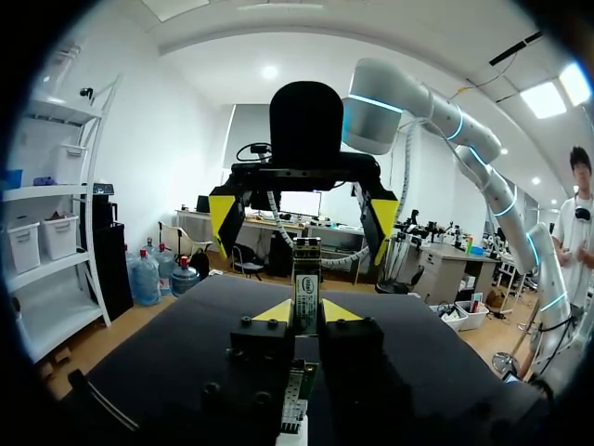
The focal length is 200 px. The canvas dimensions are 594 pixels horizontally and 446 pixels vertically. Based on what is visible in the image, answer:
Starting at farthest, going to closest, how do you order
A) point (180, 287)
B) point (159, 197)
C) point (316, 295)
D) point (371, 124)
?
point (159, 197) > point (180, 287) > point (371, 124) > point (316, 295)

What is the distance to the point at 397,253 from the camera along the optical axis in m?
2.32

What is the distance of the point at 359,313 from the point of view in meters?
0.45

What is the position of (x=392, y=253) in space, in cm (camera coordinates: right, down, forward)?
(115.4, 35.0, 243.8)

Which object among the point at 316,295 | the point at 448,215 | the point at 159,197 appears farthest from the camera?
the point at 448,215

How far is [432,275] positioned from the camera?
1.58 m

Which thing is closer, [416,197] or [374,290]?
[374,290]

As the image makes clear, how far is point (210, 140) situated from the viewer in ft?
9.08

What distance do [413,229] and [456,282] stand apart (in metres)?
0.78

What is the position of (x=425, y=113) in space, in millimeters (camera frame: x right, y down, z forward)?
(213, -202, 257)

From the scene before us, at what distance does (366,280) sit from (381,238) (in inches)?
117.02

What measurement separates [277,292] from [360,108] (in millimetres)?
486

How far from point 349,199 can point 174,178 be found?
8.282 feet

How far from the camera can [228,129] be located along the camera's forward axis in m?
2.81

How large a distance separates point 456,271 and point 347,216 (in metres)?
1.73

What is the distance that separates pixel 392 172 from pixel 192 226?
3283mm

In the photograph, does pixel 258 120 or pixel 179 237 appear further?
pixel 258 120

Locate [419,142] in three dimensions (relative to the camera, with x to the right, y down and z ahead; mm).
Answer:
(1842, -1381, 2593)

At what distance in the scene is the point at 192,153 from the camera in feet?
7.87

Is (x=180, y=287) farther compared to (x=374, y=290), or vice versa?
(x=374, y=290)

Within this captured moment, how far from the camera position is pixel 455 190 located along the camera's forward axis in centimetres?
260.4

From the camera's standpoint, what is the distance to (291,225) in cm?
238.9

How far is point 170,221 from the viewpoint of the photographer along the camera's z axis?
216.0 cm
